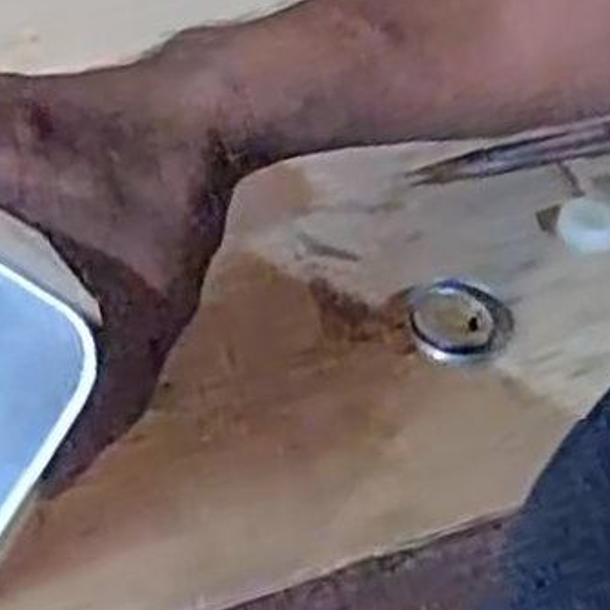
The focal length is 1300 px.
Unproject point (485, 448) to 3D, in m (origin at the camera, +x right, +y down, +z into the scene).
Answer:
(0.083, 0.065, 0.603)

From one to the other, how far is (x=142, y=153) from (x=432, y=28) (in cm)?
11.1

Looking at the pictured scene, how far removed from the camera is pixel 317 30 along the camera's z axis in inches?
15.28

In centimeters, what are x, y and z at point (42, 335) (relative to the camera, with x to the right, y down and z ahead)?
(-6.0, 0.7, 29.8)

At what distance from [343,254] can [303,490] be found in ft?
0.500

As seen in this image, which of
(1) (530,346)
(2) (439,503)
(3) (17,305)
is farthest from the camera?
(1) (530,346)

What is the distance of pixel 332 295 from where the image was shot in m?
0.674

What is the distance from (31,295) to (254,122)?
0.093m

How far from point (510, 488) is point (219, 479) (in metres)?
0.129

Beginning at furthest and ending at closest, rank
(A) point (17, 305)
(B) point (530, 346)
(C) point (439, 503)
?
(B) point (530, 346) → (C) point (439, 503) → (A) point (17, 305)

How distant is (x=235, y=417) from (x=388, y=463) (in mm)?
75

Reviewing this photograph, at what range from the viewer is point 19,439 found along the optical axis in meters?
0.299

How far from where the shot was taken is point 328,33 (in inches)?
15.26

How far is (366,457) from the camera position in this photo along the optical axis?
60.2 cm

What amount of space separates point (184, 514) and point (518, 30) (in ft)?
0.892

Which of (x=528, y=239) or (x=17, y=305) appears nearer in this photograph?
(x=17, y=305)

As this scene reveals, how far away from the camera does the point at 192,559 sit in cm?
55.6

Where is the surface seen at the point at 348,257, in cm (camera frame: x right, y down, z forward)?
(2.3, -2.5, 69.1)

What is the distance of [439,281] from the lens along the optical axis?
68.1cm

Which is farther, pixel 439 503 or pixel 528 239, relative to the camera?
pixel 528 239

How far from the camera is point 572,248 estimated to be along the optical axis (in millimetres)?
711

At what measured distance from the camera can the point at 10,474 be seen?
0.981ft
